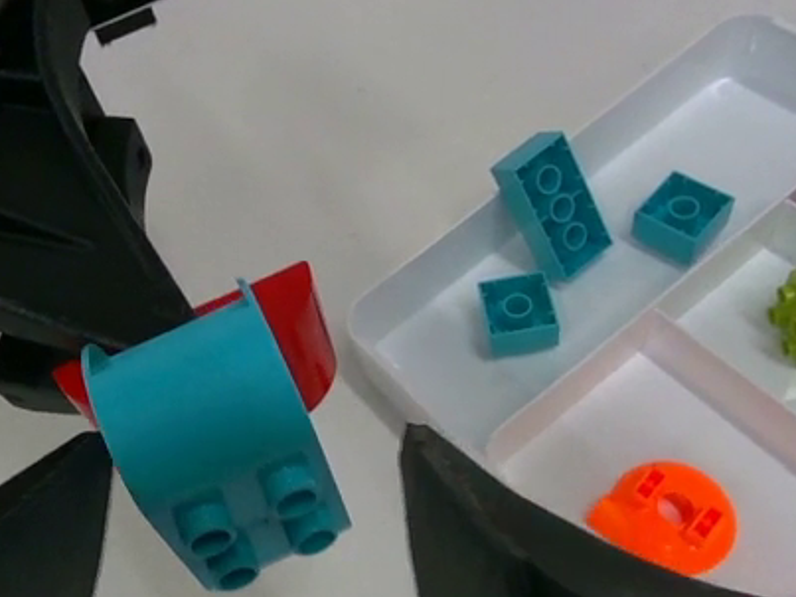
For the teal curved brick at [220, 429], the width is 31 millimetres.
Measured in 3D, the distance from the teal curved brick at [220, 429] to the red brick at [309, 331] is 55 millimetres.
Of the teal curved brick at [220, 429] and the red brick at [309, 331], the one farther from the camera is the red brick.
